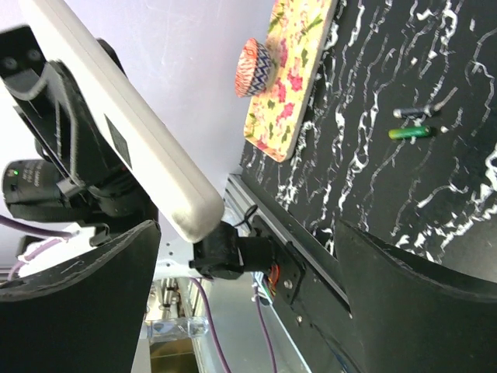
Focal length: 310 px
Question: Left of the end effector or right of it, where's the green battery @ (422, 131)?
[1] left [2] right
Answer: [2] right

